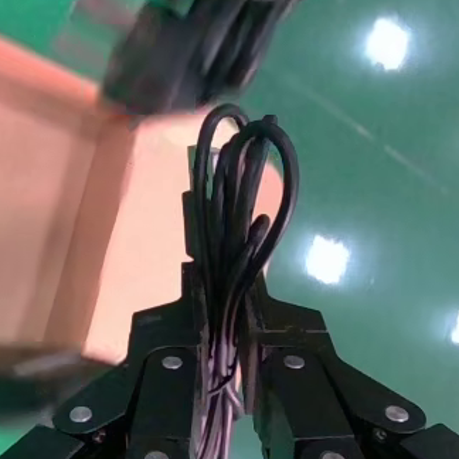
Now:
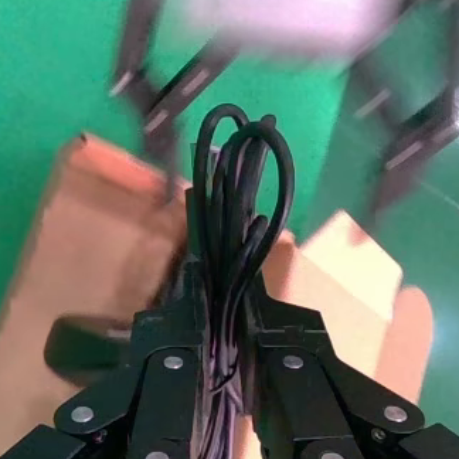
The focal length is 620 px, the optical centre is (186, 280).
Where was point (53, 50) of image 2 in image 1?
out of view
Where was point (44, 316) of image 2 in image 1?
out of view
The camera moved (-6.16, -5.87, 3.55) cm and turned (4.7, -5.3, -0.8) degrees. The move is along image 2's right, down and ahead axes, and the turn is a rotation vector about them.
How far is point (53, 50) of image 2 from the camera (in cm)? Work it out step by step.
Match in image 1: out of view, so can't triangulate
Depth by eye ≈ 41.7 cm
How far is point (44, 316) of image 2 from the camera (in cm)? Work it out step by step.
Match in image 1: out of view, so can't triangulate
Depth by eye ≈ 40.6 cm
